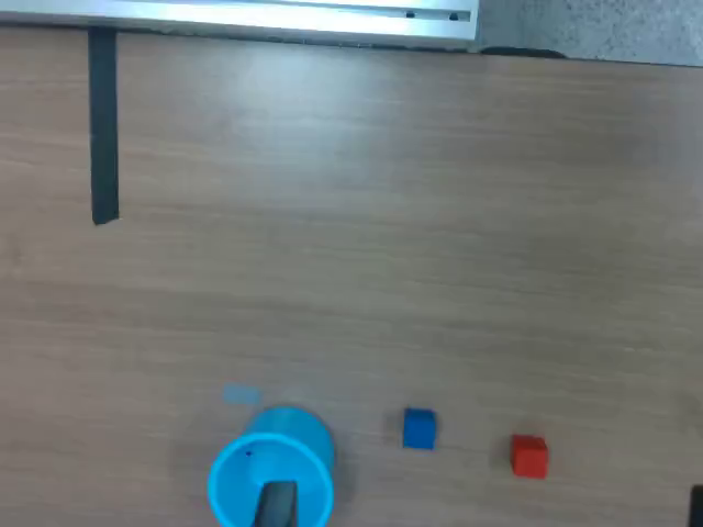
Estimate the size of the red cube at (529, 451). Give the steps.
Real size ≈ 3.3 cm
Edges: (528, 477), (531, 436)
Size in the image = √((531 - 528)² + (477 - 436)²) = 41 px
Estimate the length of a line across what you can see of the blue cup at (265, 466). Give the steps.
Real size ≈ 9.5 cm
Edges: (212, 466), (333, 466)
Size in the image = 333 - 212 = 121 px
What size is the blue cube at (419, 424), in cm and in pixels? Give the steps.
Real size ≈ 3.2 cm
Edges: (418, 447), (420, 409)
Size in the image = √((420 - 418)² + (447 - 409)²) = 38 px
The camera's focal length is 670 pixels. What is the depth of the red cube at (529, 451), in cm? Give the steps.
Distance = focal length · real size / size in the image = 670 · 3.3 / 41 = 53.9 cm
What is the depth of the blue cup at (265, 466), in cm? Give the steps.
Distance = focal length · real size / size in the image = 670 · 9.5 / 121 = 52.6 cm
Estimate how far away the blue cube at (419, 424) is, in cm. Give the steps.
Distance = focal length · real size / size in the image = 670 · 3.2 / 38 = 56.4 cm
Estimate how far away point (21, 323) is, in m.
0.60
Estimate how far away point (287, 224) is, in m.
0.56
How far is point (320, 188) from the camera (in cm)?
55.0
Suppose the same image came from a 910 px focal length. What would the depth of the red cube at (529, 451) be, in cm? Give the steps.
Distance = focal length · real size / size in the image = 910 · 3.3 / 41 = 73.2 cm
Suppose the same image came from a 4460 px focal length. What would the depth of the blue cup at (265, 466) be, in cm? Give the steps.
Distance = focal length · real size / size in the image = 4460 · 9.5 / 121 = 350.2 cm
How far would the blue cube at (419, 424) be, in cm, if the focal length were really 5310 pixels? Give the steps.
Distance = focal length · real size / size in the image = 5310 · 3.2 / 38 = 447.2 cm
